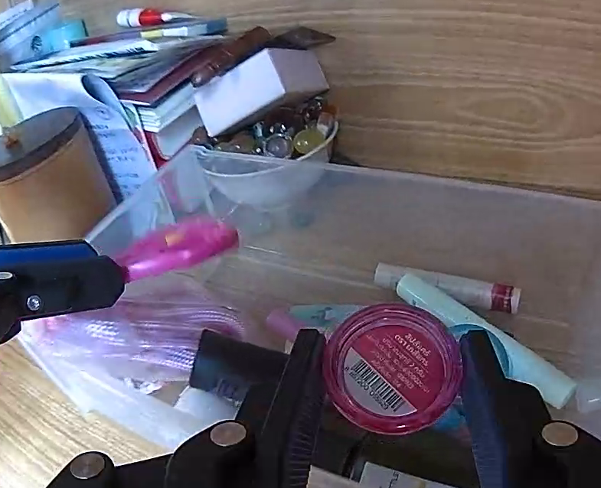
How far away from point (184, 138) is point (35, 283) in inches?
9.14

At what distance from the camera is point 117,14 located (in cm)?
40.1

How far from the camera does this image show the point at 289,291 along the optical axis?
0.954 feet

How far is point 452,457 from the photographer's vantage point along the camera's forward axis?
0.16m

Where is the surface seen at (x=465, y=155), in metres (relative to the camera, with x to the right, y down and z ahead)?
(0.124, -0.067, 0.339)

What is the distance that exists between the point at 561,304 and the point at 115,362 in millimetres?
222

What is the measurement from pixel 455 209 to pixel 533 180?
5.52 inches

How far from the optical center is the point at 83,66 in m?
0.28

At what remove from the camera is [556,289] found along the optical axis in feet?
0.75

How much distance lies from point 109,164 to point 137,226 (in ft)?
0.38

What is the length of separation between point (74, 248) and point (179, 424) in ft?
0.26

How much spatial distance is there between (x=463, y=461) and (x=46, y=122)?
32.6 centimetres

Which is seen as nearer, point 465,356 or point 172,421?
point 465,356

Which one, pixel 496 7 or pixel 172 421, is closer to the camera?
pixel 172 421

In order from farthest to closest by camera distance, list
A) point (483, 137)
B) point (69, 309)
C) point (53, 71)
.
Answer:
point (483, 137) → point (53, 71) → point (69, 309)

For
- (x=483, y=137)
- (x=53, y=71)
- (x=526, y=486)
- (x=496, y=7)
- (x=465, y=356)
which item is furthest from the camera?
(x=483, y=137)

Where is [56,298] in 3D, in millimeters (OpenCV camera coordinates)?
(-80, 18, 140)

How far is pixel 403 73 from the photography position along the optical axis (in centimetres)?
32.3

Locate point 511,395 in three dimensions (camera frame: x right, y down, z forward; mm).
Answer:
(41, 31, 85)

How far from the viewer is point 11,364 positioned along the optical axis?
0.29 meters

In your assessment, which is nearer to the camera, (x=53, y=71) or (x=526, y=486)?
(x=526, y=486)

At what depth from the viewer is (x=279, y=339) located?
0.686 feet

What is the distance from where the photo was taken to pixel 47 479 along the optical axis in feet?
0.70
